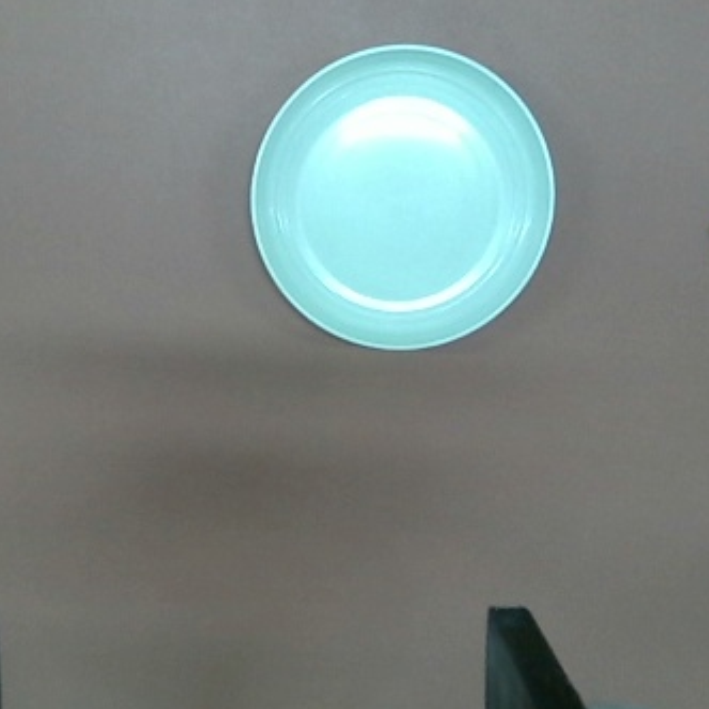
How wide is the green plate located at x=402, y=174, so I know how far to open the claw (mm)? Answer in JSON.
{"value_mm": 196}
